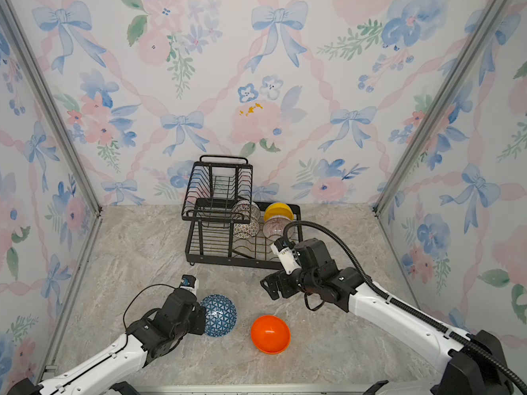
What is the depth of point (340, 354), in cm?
86.4
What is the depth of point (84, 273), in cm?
105.3
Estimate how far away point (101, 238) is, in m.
1.135
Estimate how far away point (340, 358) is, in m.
0.857
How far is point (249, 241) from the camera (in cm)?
109.9
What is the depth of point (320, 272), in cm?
63.2
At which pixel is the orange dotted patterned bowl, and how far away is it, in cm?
(251, 229), 112.2 cm
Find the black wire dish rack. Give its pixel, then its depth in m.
(226, 228), 0.903 m
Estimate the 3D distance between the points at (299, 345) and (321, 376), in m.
0.099
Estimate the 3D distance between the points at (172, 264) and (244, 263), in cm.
25.9
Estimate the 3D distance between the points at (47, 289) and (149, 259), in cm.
33.0
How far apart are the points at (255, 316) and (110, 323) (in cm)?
45.3
